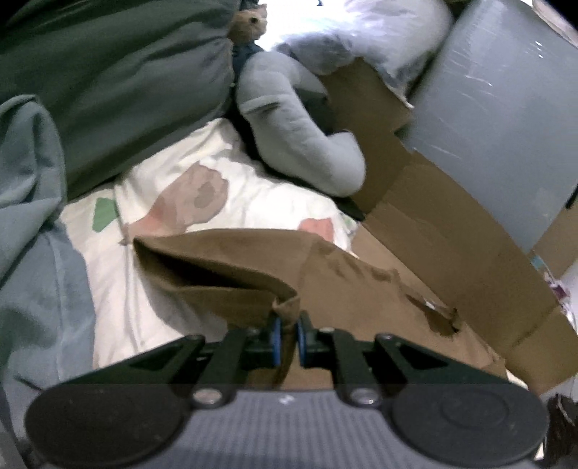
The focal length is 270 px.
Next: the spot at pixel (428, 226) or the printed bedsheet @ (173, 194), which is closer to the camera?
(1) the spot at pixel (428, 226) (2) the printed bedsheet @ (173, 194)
(2)
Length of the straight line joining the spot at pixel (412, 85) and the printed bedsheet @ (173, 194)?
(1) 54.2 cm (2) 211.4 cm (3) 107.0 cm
(1)
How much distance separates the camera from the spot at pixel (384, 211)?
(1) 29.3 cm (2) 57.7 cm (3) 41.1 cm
(2)
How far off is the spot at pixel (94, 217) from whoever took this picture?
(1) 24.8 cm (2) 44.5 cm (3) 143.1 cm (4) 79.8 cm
(1)
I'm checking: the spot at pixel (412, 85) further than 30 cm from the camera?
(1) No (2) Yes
(2)
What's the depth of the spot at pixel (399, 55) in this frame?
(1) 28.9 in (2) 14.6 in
(2)
